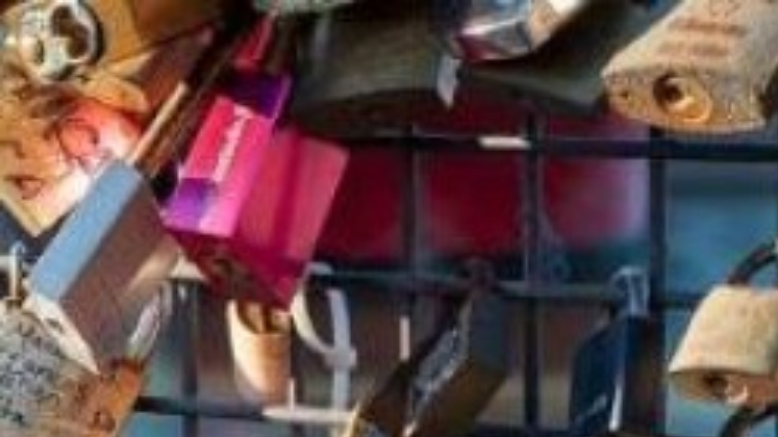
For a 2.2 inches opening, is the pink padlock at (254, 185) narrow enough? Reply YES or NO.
YES
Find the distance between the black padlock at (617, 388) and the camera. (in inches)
47.6 inches.
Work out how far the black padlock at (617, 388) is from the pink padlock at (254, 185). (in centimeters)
Just about 10.1 centimeters.
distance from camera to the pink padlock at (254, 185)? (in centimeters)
I'd estimate 122.0 centimeters.
